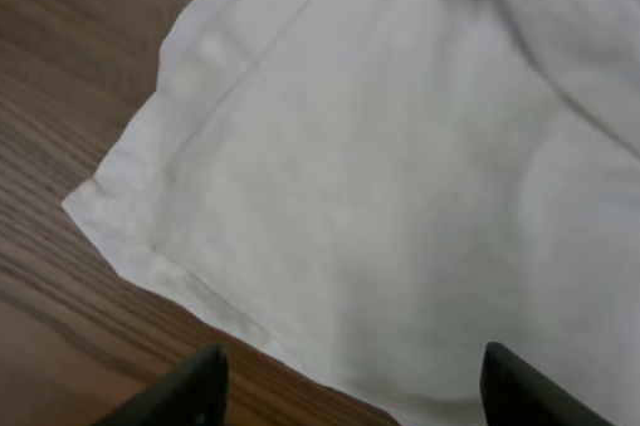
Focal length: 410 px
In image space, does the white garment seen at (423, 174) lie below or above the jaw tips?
above
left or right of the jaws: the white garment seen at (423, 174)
right
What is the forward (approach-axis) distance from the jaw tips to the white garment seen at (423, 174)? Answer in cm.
14.1 cm
